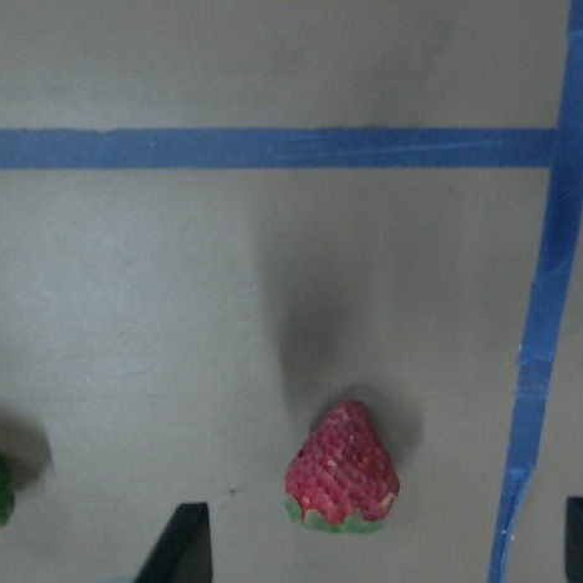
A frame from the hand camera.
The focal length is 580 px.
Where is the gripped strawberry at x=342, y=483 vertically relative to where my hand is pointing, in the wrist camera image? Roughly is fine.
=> up by 11 millimeters
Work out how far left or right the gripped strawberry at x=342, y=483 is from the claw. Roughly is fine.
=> left by 11 millimeters
